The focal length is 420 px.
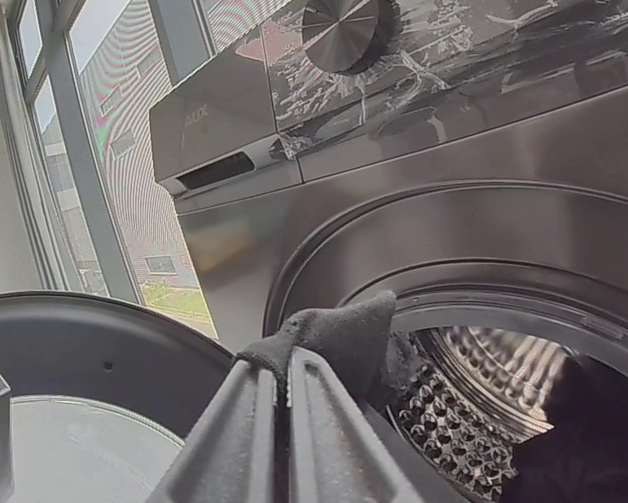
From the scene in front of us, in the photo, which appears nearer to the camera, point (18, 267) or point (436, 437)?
point (436, 437)

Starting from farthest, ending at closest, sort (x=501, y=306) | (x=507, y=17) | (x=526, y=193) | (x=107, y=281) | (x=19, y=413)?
(x=107, y=281) > (x=19, y=413) > (x=501, y=306) > (x=526, y=193) > (x=507, y=17)

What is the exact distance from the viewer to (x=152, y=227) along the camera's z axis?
2045 millimetres

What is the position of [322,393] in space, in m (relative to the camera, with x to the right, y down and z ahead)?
(0.002, 0.027, 0.082)

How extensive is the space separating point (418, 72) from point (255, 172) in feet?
0.536

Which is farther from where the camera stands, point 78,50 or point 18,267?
point 18,267

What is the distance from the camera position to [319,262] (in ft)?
1.055

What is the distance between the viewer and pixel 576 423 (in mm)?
469

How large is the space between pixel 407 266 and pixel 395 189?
2.14 inches

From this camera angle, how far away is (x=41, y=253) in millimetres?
3145

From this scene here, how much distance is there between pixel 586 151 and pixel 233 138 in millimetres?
239

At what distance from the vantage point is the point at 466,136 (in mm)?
205

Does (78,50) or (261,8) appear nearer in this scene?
(261,8)

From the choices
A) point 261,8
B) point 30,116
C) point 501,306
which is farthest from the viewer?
point 30,116

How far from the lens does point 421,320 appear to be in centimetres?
27.9

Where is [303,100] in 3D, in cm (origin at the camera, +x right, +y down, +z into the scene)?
(-0.6, -9.4, 25.6)

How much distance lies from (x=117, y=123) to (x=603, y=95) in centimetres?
224.1

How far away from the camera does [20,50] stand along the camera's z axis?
2857 mm

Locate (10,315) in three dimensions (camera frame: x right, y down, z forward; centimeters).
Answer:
(-24.8, 6.7, 31.0)

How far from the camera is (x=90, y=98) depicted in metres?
2.173

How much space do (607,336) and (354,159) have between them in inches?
6.81

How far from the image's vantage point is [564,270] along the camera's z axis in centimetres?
20.9

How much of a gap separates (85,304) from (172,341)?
0.080m
